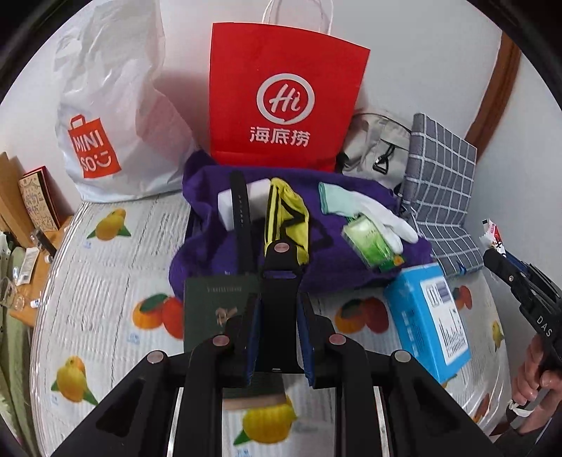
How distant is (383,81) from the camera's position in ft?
1.078

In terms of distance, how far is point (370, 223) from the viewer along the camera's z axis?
0.304 m

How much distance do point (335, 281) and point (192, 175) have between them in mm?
261

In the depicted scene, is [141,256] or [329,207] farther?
[329,207]

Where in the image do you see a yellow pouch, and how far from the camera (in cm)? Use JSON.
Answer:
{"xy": [288, 218], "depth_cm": 27.1}

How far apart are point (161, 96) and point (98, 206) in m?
0.222

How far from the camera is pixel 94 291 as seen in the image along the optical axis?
20.6 cm

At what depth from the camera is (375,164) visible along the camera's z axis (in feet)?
1.192

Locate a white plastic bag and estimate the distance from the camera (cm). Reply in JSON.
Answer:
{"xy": [112, 116], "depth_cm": 16.4}

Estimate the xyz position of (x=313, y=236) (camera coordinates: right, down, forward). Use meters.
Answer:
(0.051, -0.011, 0.312)

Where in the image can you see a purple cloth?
[326,270]

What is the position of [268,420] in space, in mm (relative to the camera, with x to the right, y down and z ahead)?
(-10, 181, 167)

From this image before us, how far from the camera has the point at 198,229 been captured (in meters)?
0.267

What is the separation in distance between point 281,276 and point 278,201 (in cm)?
14.8

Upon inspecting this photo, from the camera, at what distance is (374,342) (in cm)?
23.6

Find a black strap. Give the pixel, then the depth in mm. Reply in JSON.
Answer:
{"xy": [280, 277], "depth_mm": 132}

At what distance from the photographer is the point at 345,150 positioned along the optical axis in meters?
0.372

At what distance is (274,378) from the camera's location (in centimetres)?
14.6

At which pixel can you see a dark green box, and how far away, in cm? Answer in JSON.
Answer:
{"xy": [214, 309], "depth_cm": 17.2}

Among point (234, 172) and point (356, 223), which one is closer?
point (234, 172)

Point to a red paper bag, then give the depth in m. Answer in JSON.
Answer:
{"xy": [284, 105], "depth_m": 0.273}

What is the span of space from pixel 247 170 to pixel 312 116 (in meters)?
0.137

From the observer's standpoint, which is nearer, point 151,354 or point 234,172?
point 151,354
